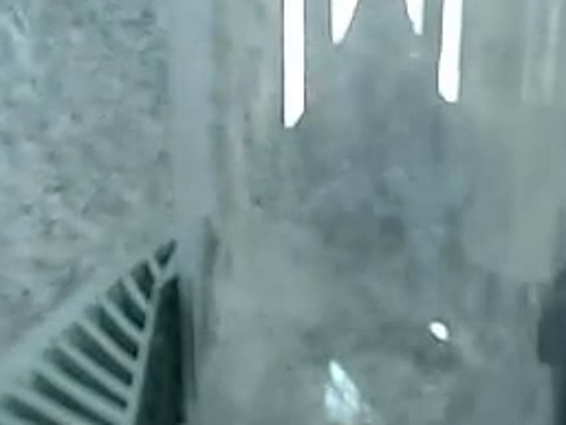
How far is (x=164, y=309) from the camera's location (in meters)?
0.123

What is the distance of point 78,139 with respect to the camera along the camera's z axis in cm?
15.8

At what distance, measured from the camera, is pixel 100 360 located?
114 mm

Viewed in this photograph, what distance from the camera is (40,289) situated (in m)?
0.172

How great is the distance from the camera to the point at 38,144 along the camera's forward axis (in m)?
0.158

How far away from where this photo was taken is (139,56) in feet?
0.496

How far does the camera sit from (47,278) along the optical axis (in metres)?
0.170

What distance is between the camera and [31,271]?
6.70 inches

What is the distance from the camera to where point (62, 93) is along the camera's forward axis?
15.4 cm
